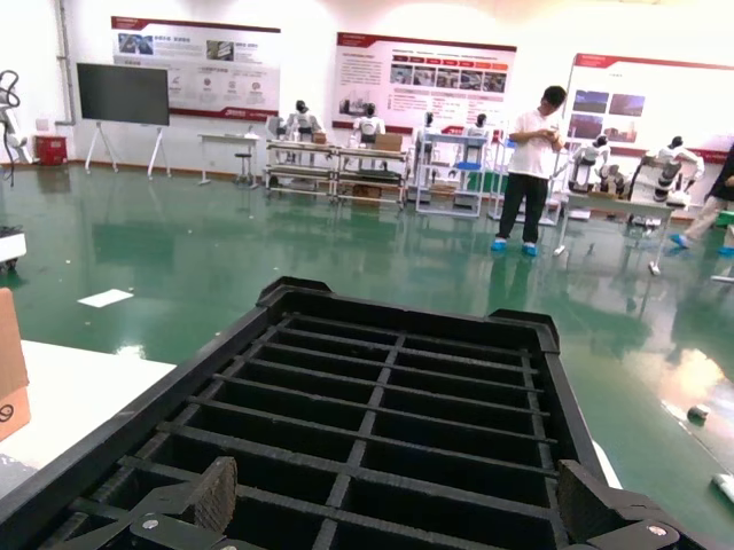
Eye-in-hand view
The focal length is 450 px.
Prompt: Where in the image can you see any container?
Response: (390,401)

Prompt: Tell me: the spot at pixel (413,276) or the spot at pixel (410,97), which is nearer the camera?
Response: The spot at pixel (413,276).

